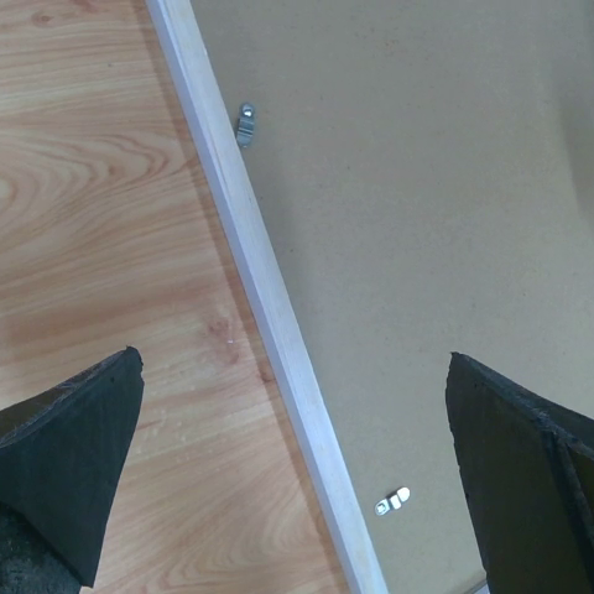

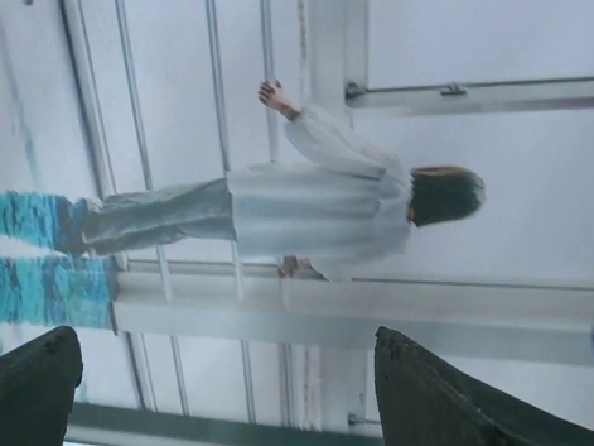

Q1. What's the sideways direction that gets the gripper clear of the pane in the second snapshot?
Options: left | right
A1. left

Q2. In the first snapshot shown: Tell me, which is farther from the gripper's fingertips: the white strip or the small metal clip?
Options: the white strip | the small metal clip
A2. the small metal clip

